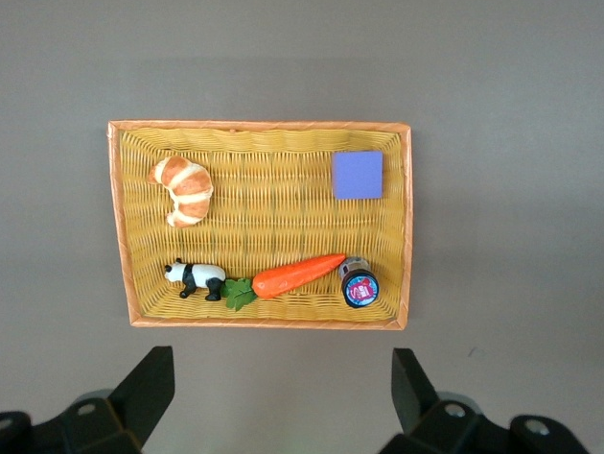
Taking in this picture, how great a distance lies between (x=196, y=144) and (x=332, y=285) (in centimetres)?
28.7

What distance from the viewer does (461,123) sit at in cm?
53.6

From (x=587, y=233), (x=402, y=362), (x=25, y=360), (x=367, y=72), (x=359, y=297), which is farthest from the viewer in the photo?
(x=25, y=360)

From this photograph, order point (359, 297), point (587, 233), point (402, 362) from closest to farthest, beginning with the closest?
point (402, 362) → point (359, 297) → point (587, 233)

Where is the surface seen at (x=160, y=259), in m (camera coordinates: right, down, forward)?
(-0.216, 0.050, 0.567)

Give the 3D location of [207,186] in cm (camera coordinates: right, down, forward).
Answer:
(-13.1, -5.6, 51.6)

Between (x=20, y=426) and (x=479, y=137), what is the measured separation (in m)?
0.58

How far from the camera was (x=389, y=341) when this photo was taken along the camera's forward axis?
0.59 m

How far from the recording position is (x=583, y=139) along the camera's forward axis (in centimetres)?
53.8

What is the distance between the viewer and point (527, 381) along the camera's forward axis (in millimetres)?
604

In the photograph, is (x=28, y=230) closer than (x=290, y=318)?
No

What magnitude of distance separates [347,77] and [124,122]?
308mm

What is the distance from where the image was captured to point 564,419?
2.017 feet

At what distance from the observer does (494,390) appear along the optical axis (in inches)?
23.91

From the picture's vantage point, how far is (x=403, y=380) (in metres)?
0.13

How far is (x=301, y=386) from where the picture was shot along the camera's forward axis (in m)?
0.61

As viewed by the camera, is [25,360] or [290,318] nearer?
[290,318]

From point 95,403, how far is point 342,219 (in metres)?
0.47

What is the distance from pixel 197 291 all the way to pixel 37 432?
48.0cm

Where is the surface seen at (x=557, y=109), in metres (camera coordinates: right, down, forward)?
(0.370, -0.170, 0.531)

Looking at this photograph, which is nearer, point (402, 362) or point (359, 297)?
point (402, 362)

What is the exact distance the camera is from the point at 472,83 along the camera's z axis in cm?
52.6

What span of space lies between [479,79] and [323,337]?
45.1 centimetres
